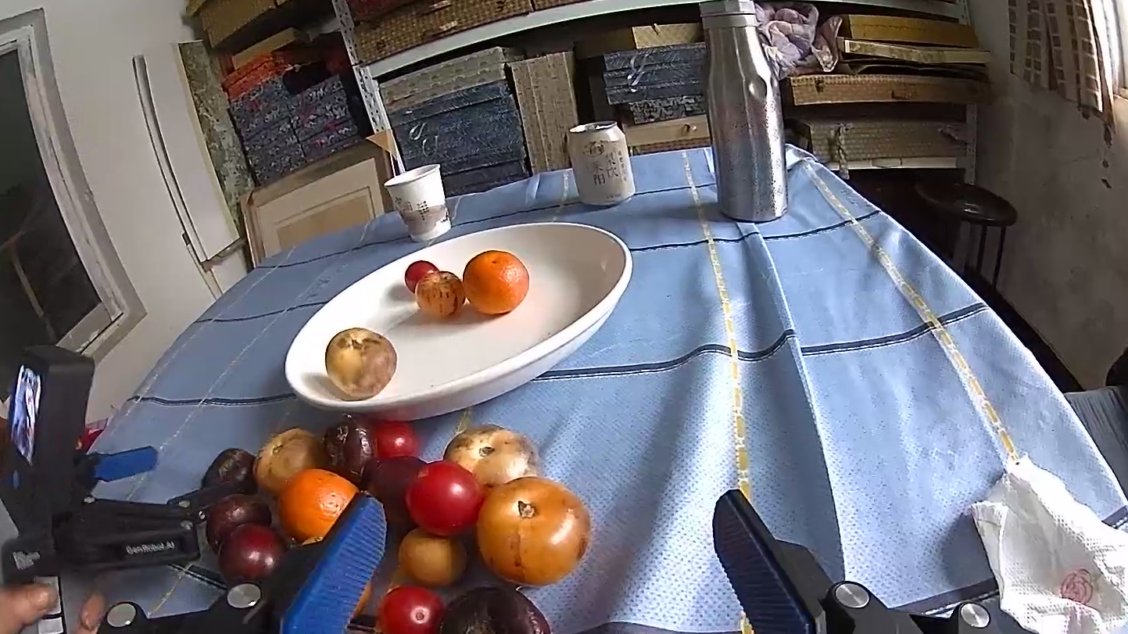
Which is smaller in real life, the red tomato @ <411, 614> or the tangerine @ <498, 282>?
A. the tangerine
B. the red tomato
B
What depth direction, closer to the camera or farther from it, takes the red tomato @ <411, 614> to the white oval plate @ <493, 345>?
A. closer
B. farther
B
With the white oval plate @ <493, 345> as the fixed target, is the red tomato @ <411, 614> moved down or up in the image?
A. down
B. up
B
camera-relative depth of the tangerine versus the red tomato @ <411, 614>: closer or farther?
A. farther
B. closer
A
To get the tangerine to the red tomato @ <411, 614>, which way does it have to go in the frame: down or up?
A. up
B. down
B
